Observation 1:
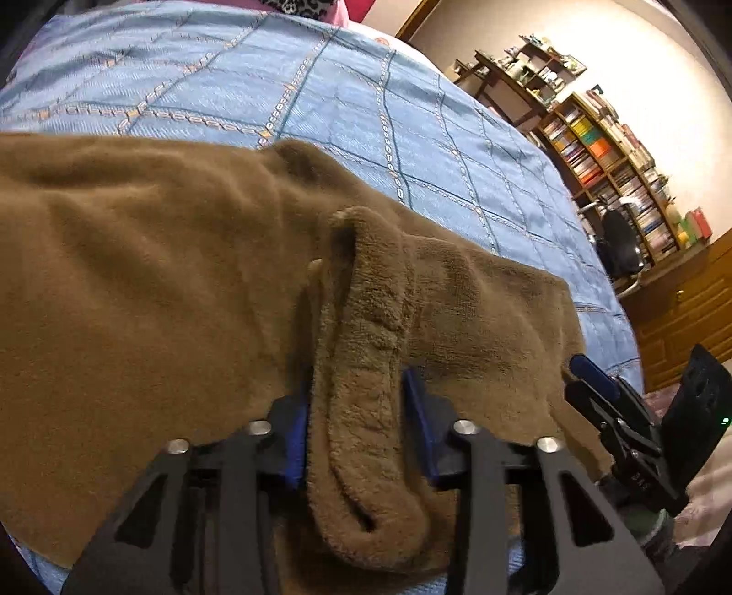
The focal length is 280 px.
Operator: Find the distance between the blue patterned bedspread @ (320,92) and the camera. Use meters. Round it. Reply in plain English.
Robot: From where the picture was taken, the blue patterned bedspread @ (320,92) is about 0.28 metres away.
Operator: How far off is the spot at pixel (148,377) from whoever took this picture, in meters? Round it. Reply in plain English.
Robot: Measured from the camera, the spot at pixel (148,377) is 0.09 metres away.
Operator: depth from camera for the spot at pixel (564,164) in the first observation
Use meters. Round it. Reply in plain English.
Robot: The photo places the spot at pixel (564,164) in the first observation at a depth of 1.74 metres.
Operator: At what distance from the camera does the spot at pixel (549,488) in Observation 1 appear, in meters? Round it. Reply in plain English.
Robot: From the lens, the spot at pixel (549,488) in Observation 1 is about 0.05 metres away.
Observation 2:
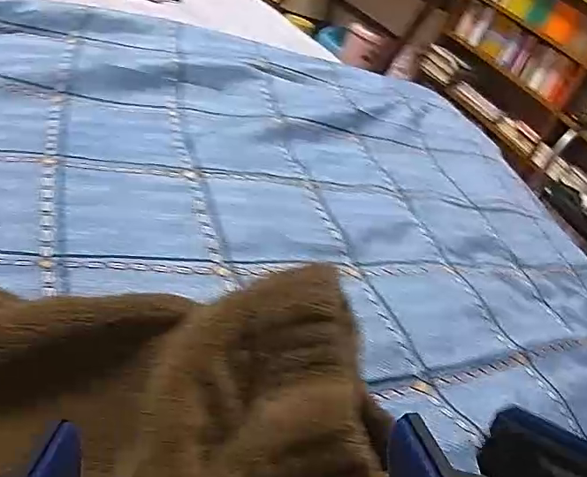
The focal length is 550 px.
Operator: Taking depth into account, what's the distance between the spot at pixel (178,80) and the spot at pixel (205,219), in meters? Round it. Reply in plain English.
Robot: Taking depth into account, the spot at pixel (178,80) and the spot at pixel (205,219) are 0.25 metres apart.
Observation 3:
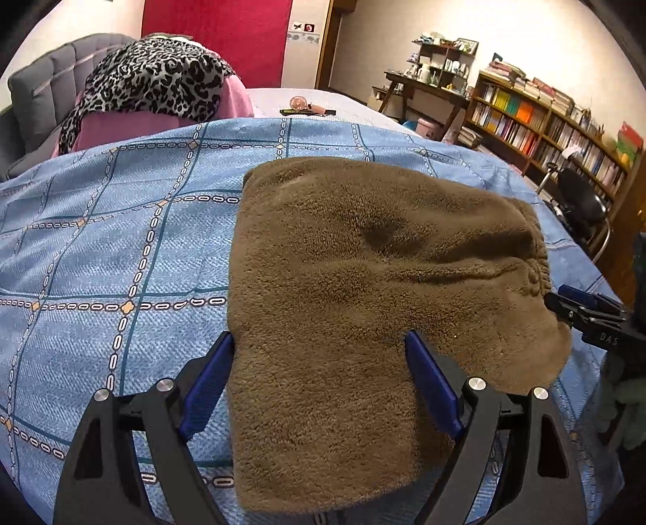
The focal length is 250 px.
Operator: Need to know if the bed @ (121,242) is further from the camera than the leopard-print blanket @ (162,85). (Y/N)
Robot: N
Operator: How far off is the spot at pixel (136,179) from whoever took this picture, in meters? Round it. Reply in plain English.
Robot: Relative to the camera, the spot at pixel (136,179) sits at a depth of 0.25 metres.
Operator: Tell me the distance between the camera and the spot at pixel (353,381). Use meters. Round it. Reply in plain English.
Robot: Relative to the camera, the spot at pixel (353,381) sits at a depth of 0.09 metres.
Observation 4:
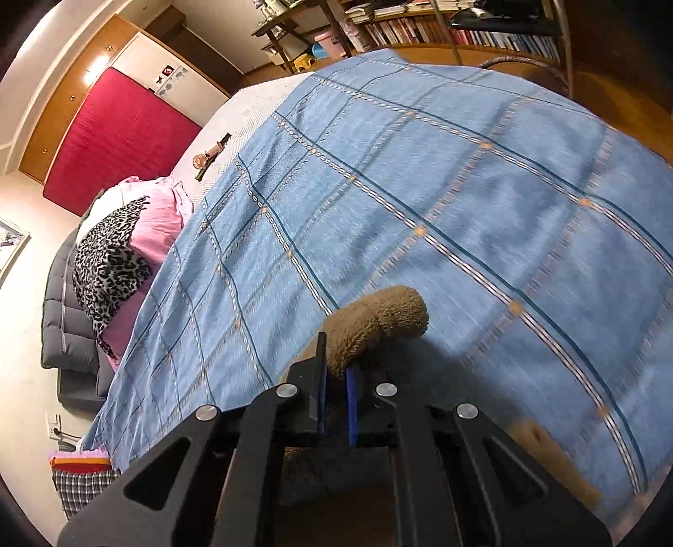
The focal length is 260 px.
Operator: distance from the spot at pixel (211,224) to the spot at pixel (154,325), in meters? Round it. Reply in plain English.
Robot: The spot at pixel (211,224) and the spot at pixel (154,325) are 0.30 metres apart.
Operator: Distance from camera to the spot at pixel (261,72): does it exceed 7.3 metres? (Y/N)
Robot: N
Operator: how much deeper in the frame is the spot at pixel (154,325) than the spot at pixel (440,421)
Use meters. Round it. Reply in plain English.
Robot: The camera's distance to the spot at pixel (154,325) is greater than its distance to the spot at pixel (440,421) by 0.46 metres.
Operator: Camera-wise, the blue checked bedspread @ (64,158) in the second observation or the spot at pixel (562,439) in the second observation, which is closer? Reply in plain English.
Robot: Weighing the blue checked bedspread @ (64,158) in the second observation against the spot at pixel (562,439) in the second observation for camera distance, the nearer is the spot at pixel (562,439) in the second observation.
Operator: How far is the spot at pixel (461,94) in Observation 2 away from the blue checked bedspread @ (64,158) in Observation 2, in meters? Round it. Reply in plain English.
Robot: A string stretched from the spot at pixel (461,94) in Observation 2 to the blue checked bedspread @ (64,158) in Observation 2 would measure 2.43 metres.
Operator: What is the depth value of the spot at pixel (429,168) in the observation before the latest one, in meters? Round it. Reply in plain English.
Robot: The camera is separated from the spot at pixel (429,168) in the observation before the latest one by 0.38 metres.
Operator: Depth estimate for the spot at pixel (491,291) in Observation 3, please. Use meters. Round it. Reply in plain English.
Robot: Relative to the camera, the spot at pixel (491,291) in Observation 3 sits at a depth of 0.13 metres.
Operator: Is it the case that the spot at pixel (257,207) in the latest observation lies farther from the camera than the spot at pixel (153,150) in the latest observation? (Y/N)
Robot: N
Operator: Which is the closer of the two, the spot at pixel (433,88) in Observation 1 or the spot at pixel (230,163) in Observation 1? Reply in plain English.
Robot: Between the spot at pixel (433,88) in Observation 1 and the spot at pixel (230,163) in Observation 1, the one more in the foreground is the spot at pixel (230,163) in Observation 1.
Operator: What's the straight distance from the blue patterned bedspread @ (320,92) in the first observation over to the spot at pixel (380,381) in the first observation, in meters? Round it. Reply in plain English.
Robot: The blue patterned bedspread @ (320,92) in the first observation and the spot at pixel (380,381) in the first observation sit about 0.35 metres from each other.
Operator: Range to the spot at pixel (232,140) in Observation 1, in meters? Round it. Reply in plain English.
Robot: The distance from the camera to the spot at pixel (232,140) in Observation 1 is 0.18 metres.
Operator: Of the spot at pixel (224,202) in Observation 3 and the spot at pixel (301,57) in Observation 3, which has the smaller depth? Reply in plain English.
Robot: Of the spot at pixel (224,202) in Observation 3 and the spot at pixel (301,57) in Observation 3, the shallower in depth is the spot at pixel (224,202) in Observation 3.
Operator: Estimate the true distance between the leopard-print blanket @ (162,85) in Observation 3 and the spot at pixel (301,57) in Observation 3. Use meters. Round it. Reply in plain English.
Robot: A string stretched from the leopard-print blanket @ (162,85) in Observation 3 to the spot at pixel (301,57) in Observation 3 would measure 3.01 metres.
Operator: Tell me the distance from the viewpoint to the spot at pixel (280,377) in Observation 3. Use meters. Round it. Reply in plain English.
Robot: The camera is separated from the spot at pixel (280,377) in Observation 3 by 0.08 metres.
